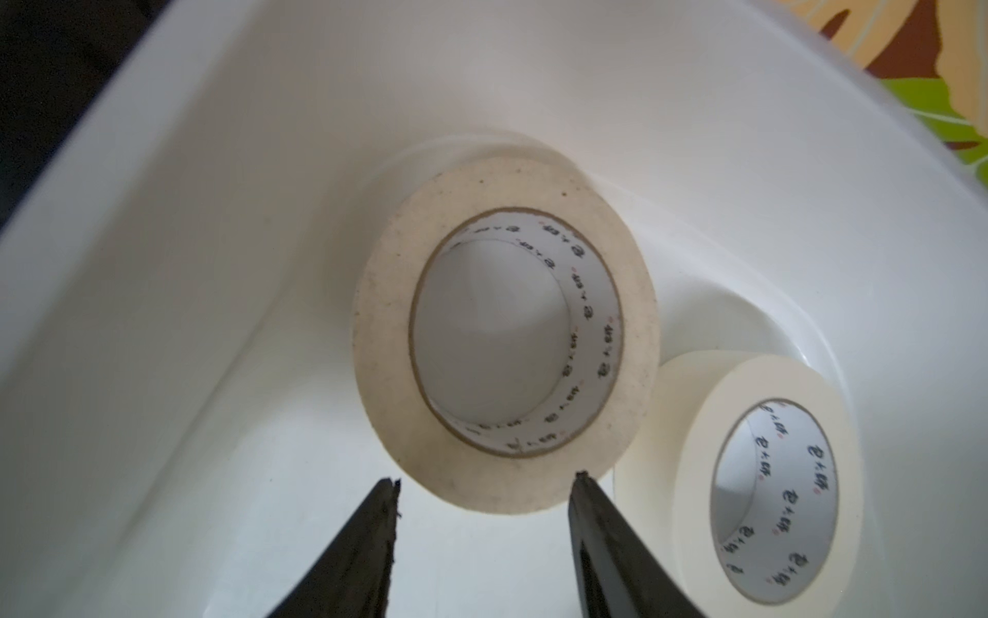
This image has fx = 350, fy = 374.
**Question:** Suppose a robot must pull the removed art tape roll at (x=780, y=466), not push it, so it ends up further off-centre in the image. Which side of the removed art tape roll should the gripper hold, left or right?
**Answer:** right

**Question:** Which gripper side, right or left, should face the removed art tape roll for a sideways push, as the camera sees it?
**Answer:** right

